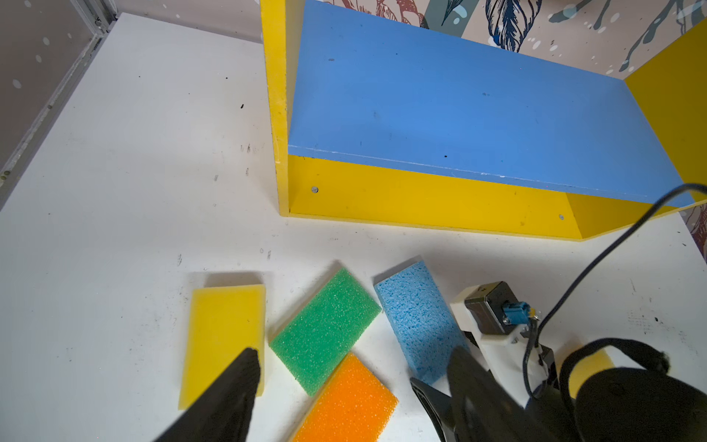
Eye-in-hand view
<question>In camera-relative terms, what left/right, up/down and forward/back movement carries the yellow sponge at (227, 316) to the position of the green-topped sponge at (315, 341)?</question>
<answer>8.7 centimetres to the right; 3.2 centimetres down; 1.8 centimetres forward</answer>
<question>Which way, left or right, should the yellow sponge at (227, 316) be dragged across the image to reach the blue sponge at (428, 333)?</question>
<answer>right</answer>
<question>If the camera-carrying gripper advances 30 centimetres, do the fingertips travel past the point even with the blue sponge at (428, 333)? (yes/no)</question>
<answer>yes</answer>
